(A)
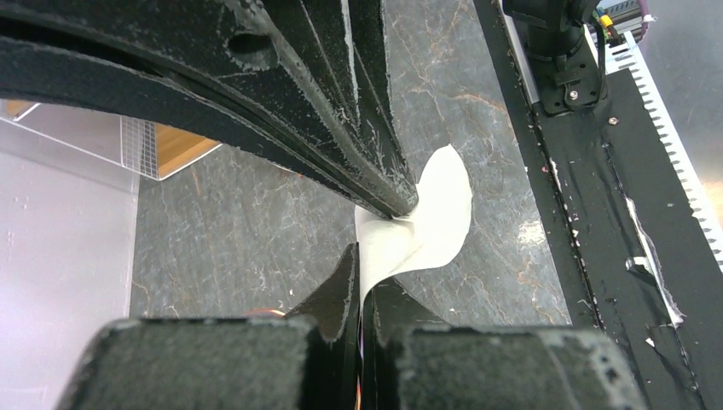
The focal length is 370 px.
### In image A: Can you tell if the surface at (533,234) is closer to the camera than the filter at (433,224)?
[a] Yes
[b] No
b

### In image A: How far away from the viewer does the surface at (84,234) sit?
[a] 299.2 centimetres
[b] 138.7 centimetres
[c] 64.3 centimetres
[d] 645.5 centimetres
c

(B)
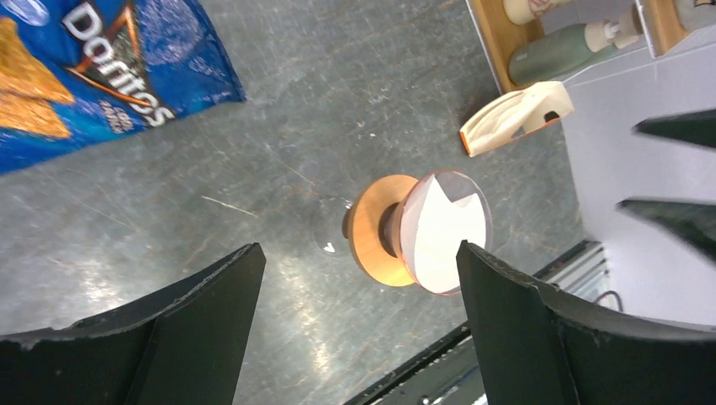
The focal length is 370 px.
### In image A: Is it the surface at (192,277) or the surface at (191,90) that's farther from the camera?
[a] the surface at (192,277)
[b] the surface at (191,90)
a

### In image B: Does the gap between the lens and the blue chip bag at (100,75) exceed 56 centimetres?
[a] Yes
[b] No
b

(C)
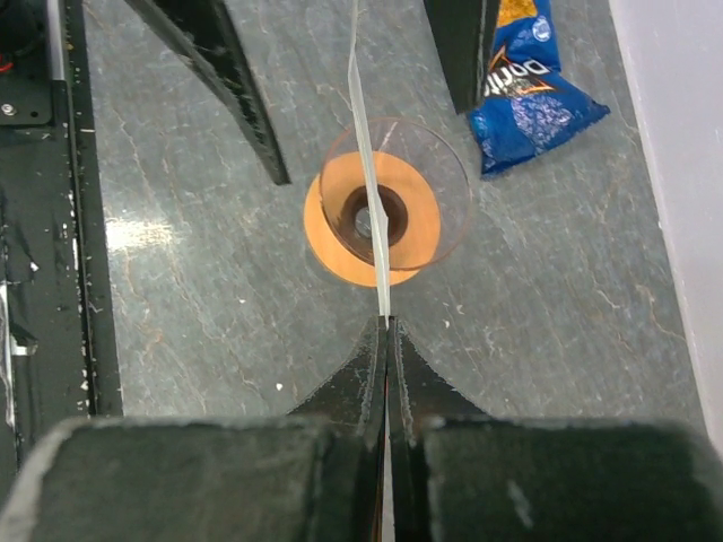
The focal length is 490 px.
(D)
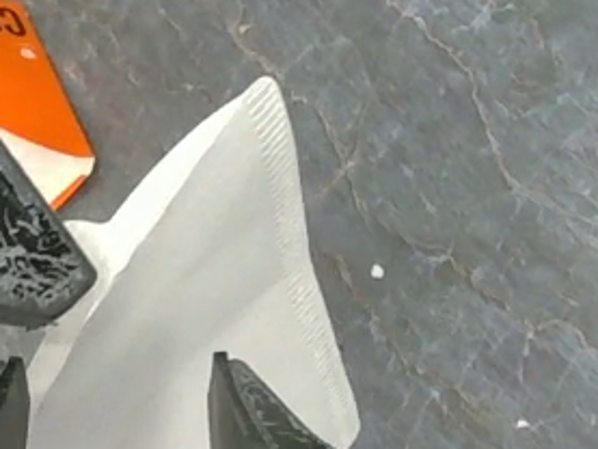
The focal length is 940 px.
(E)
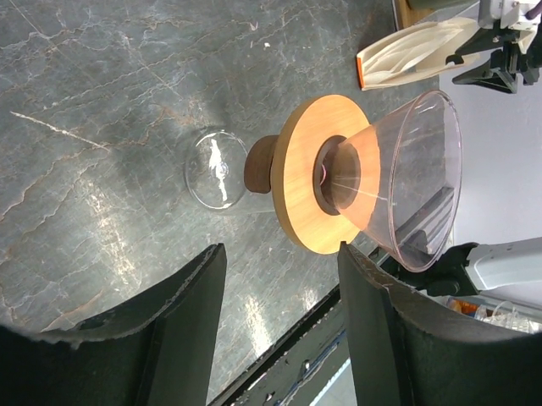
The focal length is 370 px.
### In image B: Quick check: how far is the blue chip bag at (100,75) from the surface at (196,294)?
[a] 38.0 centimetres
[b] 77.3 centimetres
a

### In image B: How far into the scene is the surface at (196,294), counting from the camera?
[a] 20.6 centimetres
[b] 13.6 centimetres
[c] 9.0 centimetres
c

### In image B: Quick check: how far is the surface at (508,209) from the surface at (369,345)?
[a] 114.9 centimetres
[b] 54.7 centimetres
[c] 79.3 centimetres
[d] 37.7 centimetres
d

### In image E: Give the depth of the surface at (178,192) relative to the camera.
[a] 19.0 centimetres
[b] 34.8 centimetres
b

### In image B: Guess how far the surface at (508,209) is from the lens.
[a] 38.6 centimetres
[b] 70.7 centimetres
b

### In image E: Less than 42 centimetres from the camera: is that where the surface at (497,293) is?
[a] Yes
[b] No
b

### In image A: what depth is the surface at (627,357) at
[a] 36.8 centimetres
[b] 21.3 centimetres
a

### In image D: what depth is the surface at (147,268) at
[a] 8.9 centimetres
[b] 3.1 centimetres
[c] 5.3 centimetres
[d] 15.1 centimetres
d

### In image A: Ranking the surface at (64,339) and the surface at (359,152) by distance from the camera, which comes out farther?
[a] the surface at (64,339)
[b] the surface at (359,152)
a

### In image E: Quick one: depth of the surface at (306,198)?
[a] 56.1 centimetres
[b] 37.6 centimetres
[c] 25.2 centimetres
c

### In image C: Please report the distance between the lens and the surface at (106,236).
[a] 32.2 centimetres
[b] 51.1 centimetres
b

